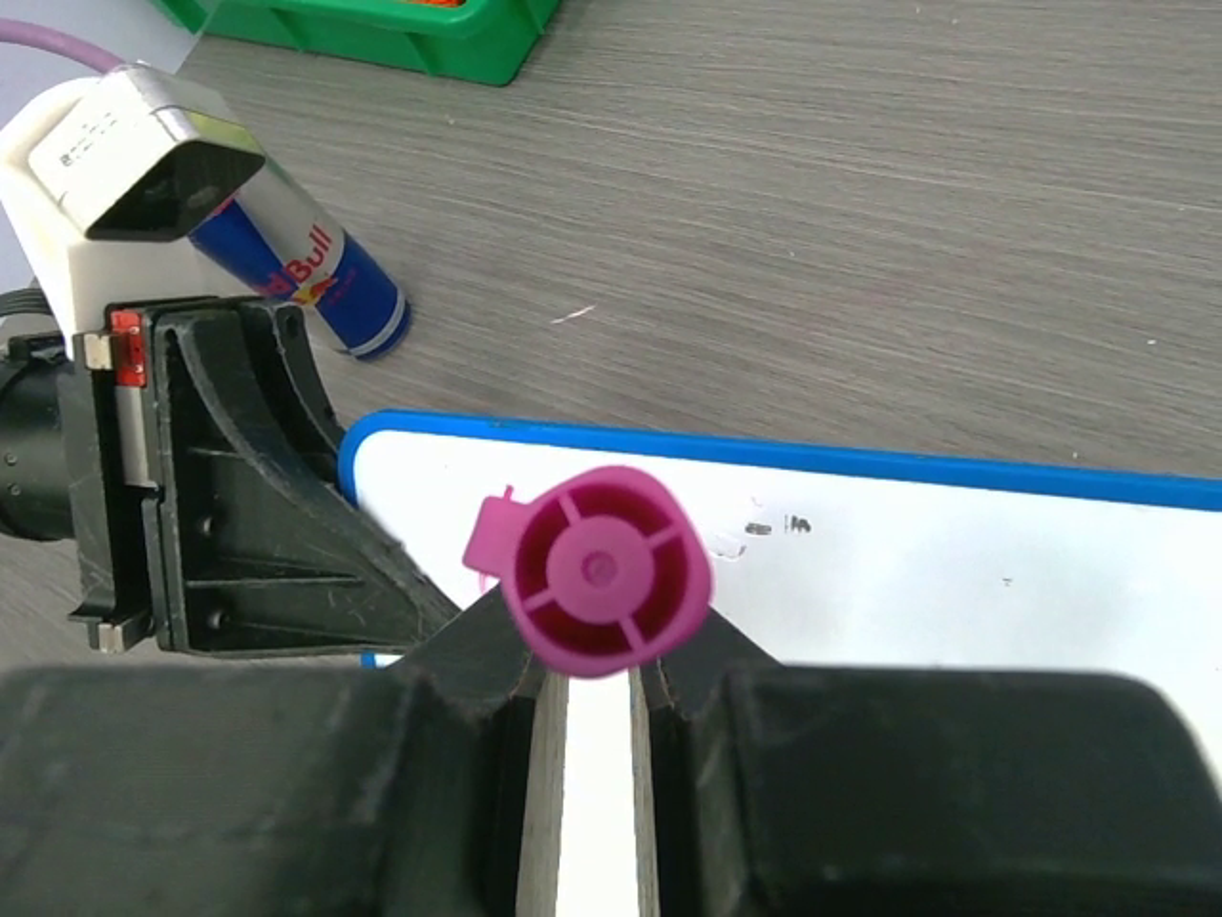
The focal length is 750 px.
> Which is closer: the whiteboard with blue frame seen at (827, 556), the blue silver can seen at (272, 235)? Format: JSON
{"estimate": "whiteboard with blue frame"}
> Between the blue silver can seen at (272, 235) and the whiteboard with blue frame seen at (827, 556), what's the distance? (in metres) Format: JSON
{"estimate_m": 0.272}
